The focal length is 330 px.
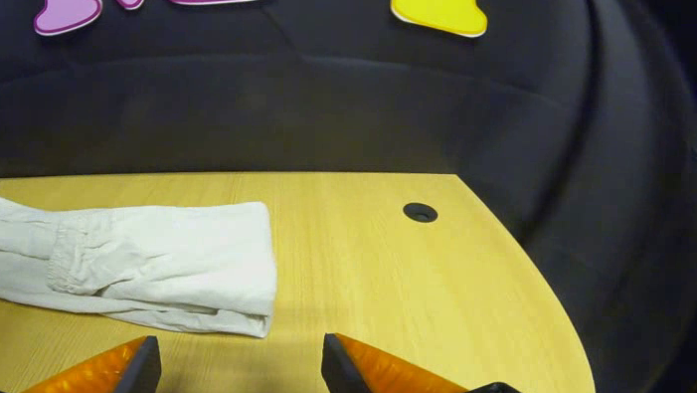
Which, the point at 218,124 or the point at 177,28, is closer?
the point at 177,28

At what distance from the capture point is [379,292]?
1.085 ft

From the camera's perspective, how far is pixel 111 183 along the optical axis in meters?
0.455

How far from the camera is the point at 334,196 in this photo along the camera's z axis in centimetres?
49.7

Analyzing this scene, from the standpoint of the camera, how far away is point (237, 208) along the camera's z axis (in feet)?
1.319

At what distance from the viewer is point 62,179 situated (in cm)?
43.2

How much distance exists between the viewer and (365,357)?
0.404 feet

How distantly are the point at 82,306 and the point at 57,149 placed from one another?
0.389 m

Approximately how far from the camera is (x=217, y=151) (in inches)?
19.00

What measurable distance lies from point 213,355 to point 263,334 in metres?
0.051

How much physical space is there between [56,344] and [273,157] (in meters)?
0.443

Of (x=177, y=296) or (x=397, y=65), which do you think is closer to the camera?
(x=177, y=296)

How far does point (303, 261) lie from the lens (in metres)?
0.362

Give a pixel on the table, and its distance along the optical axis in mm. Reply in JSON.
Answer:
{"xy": [444, 306], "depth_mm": 317}

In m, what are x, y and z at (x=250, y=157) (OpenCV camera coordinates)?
(-0.161, -0.074, 0.504)

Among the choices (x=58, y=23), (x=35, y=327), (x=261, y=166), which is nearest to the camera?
(x=35, y=327)

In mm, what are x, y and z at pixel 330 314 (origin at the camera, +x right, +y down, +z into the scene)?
(-11, 131, 296)

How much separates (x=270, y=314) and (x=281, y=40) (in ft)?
1.251
